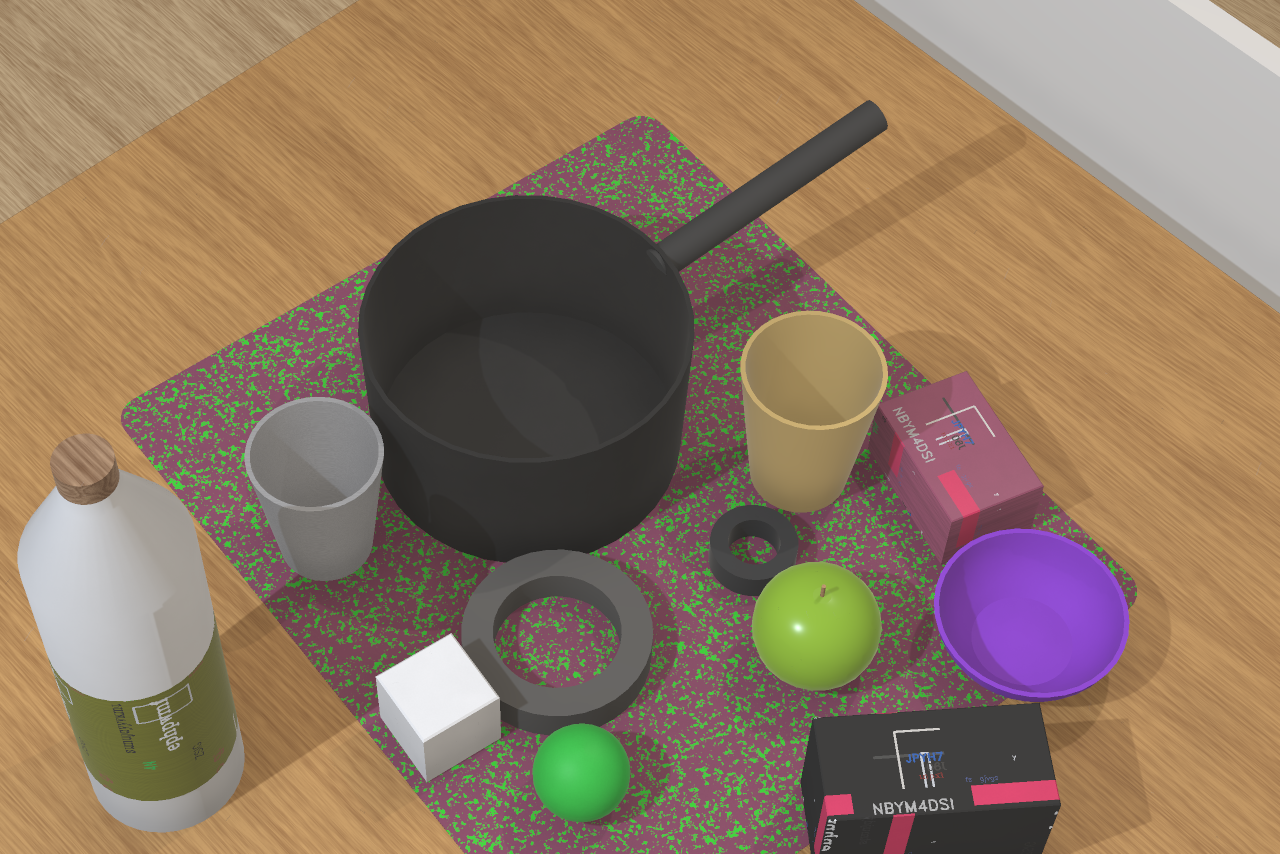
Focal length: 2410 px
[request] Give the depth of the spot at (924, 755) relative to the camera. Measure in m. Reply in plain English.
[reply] 1.31 metres or so.
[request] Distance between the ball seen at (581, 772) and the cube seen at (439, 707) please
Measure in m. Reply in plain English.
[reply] Looks like 0.09 metres.
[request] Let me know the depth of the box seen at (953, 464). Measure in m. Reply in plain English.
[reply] It's 1.46 metres away.
